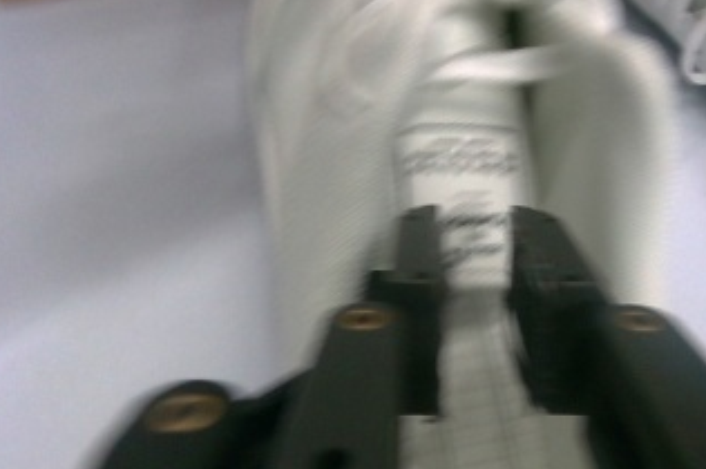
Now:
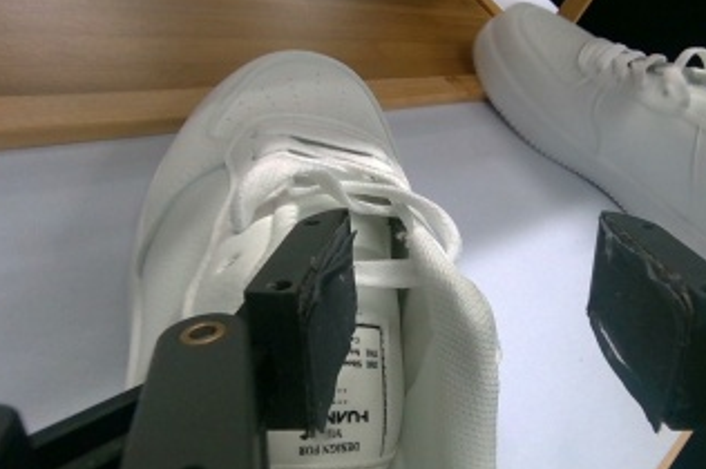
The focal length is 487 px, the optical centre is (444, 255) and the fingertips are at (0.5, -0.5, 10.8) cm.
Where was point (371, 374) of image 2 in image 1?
[507, 178]
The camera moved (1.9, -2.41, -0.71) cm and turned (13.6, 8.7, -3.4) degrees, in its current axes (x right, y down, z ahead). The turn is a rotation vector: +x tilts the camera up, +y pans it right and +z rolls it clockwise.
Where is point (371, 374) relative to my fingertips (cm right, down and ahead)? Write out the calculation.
Match in image 1: (507, 178)
Lens distortion: small
Without the rotation = (507, 178) rotated by (-13.6, -8.7, 3.4) degrees = (433, 296)
Parallax in y = 296 − 374 = -78 px
Pixels from centre = 296 − 255 = 41 px
Depth = (focal length × move down − pixels from centre × move ahead) / parallax = (487 × (-2.41) − 41 × (-0.71)) / (-78) = (-1173.67 − (-29.11)) / (-78) = -1144.56 / (-78) = 14.7 cm
Right of the camera = (x − centre x) × depth / focal length = (371 − 444) × 14.7 / 487 = -2.2 cm
Down from the camera = (y − centre y) × depth / focal length = (374 − 255) × 14.7 / 487 = 3.6 cm
Offset = (right, down, depth) − fingertips = (-2.2, 3.6, 14.7) − (0.5, -0.5, 10.8) = (-2.7, 4.1, 3.9) cm
Would the fingertips close on that exact spot? no
